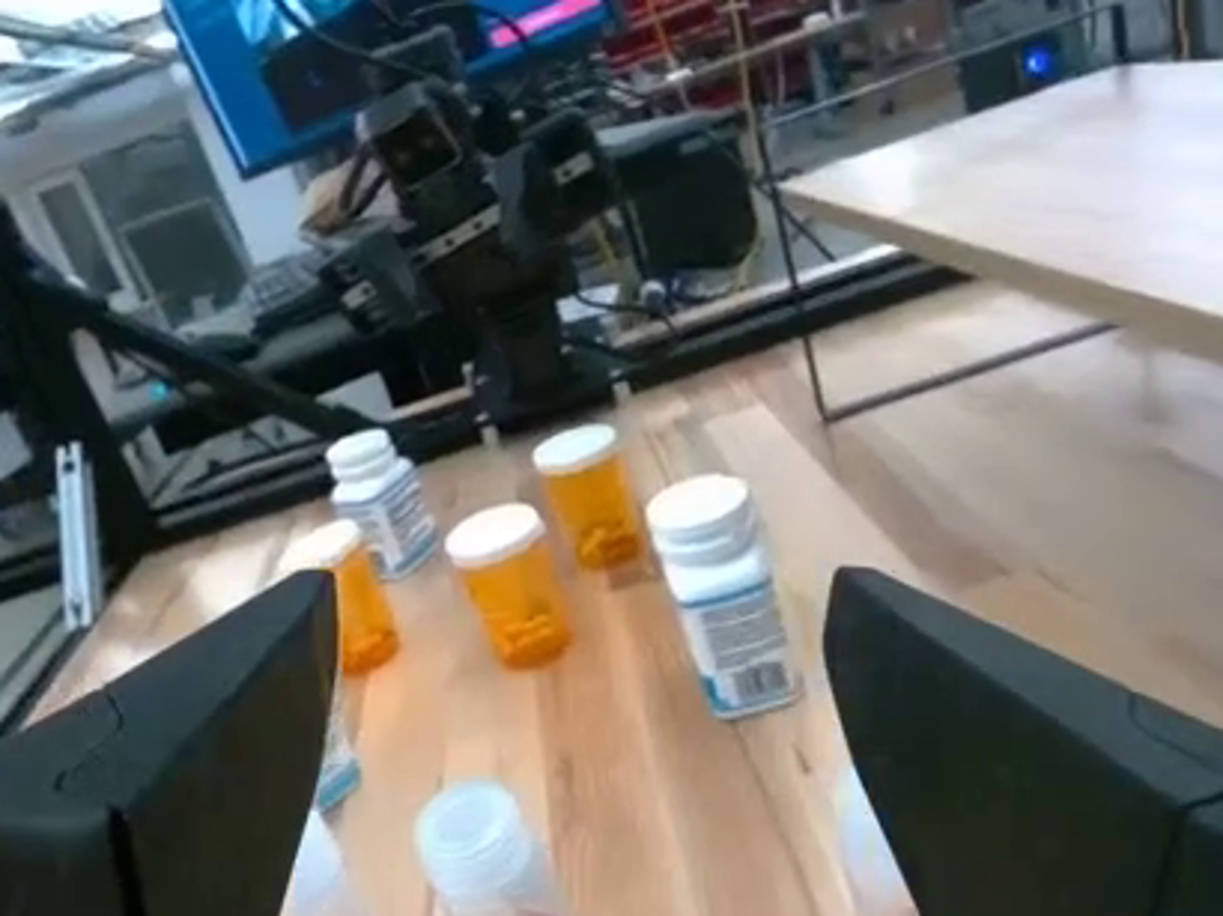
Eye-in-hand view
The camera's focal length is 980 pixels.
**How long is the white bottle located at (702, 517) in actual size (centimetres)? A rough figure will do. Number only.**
9

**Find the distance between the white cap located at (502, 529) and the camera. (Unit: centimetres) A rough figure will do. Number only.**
44

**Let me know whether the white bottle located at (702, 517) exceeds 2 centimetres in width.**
yes

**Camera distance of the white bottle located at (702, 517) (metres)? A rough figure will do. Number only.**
0.35

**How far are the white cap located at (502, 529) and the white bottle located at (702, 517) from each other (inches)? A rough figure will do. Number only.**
5

